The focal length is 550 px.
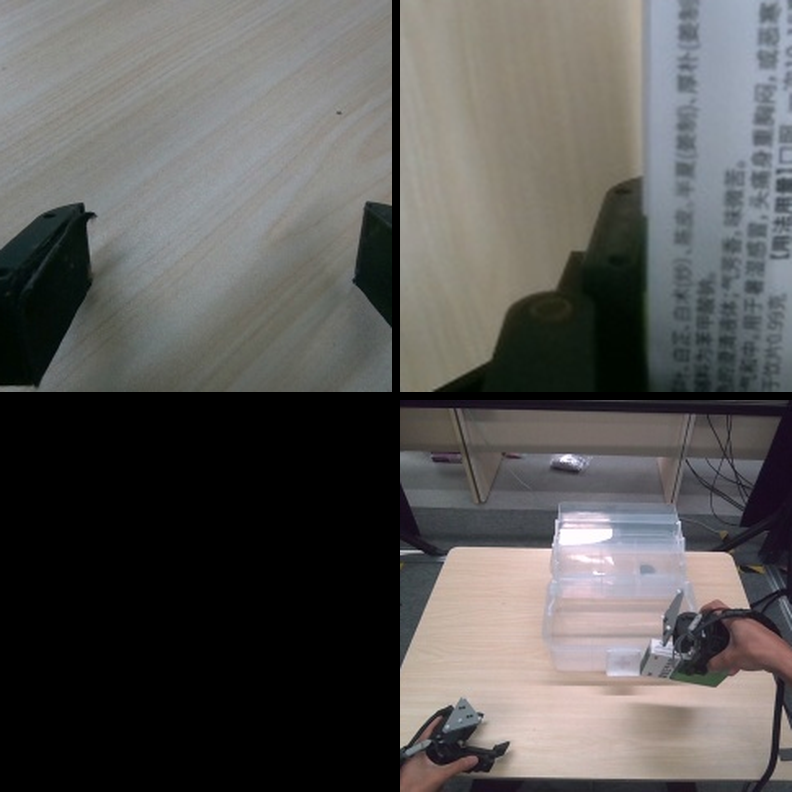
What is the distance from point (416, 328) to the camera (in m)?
0.27

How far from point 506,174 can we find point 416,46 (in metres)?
0.07

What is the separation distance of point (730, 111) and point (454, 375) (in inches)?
9.81

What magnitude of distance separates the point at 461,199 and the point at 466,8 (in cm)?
8.2

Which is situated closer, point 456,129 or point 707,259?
point 707,259

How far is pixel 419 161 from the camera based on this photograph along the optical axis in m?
0.25

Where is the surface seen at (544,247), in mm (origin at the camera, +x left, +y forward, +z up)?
(23, 259, -24)

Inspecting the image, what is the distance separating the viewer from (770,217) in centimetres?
6.3

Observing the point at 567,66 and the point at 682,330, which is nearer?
the point at 682,330

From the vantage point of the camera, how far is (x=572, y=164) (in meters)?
0.25

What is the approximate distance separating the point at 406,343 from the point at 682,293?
233 millimetres

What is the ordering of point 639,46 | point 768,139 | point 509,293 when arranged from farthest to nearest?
point 509,293
point 639,46
point 768,139

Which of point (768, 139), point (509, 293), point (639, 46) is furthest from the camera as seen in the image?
point (509, 293)

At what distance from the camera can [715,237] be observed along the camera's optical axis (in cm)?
6.5

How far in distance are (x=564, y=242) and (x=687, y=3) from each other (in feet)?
0.68

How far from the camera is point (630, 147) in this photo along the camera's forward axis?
0.810ft

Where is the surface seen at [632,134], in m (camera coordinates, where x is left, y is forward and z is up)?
(-0.017, 0.245, 0.028)

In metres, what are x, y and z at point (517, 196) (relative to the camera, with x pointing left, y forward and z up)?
(0.034, 0.254, 0.000)

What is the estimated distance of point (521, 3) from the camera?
9.22 inches

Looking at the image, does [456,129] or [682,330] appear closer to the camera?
[682,330]

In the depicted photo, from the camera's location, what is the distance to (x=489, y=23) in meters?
0.24

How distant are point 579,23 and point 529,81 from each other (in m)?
0.03

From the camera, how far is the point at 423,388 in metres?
0.28
